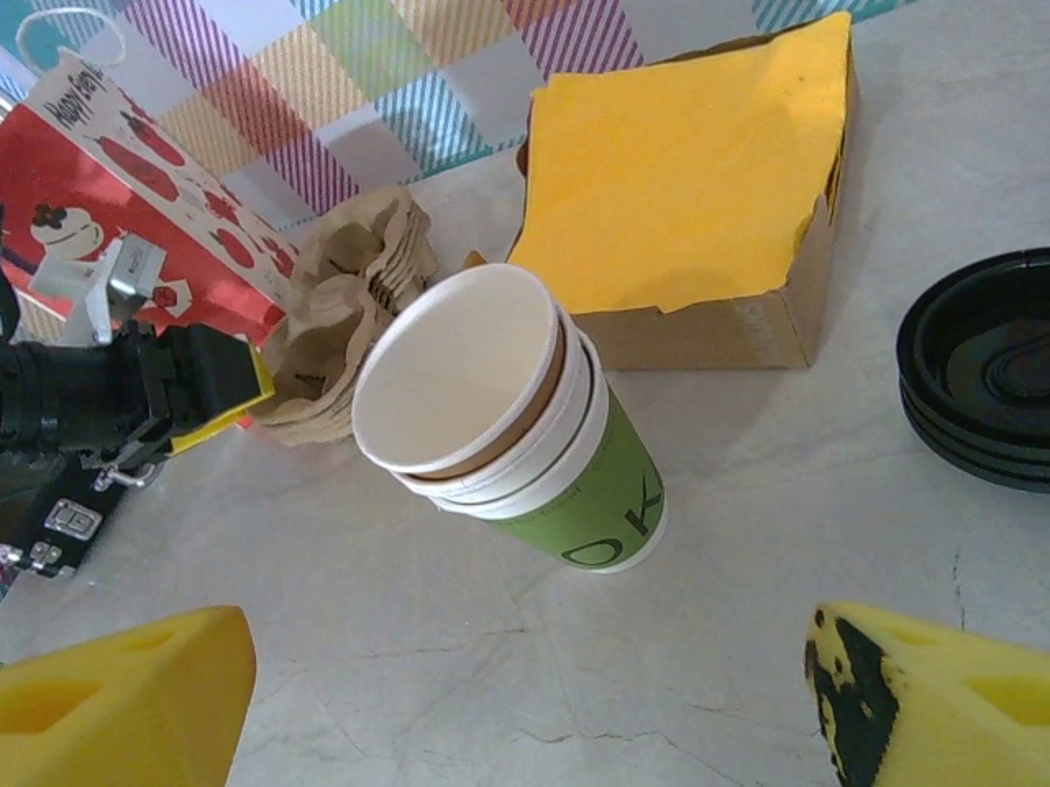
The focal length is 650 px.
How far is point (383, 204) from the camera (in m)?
0.515
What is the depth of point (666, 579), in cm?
29.7
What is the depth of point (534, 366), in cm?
20.9
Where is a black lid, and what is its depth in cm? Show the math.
Pixel: (975, 335)
Edge pixels: (973, 264), (973, 473)
Span in the image = 473 - 264 = 209 px
True span ≈ 8.2 cm
Distance = focal length · true span / span in the image = 650 · 8.2 / 209 = 25.5 cm
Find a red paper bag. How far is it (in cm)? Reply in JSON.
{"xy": [95, 172], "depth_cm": 42.2}
